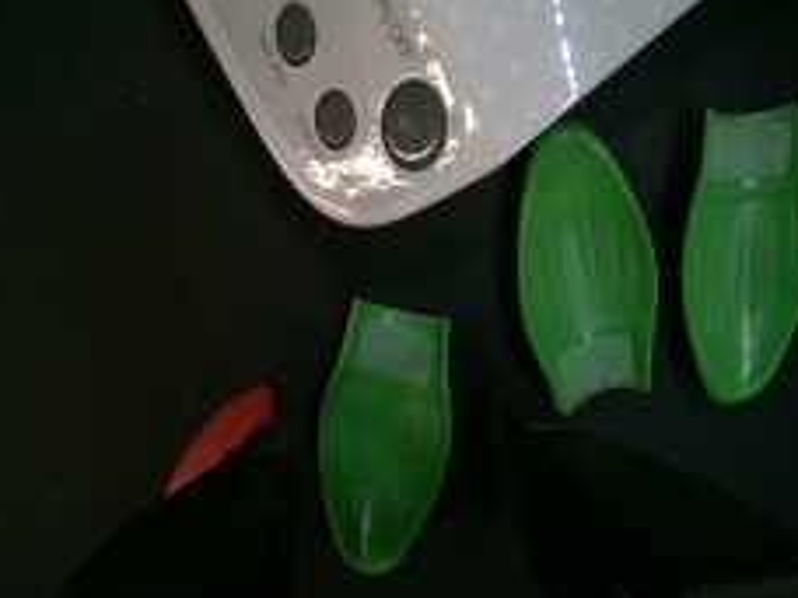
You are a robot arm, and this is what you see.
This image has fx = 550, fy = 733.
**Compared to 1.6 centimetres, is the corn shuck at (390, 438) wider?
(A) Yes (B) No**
A

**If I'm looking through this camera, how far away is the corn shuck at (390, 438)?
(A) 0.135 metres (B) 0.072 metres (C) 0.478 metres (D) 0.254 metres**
A

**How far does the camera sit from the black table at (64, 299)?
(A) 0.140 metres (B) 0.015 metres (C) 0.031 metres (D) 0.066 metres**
A

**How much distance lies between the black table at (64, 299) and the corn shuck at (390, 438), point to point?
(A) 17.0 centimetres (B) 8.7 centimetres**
B

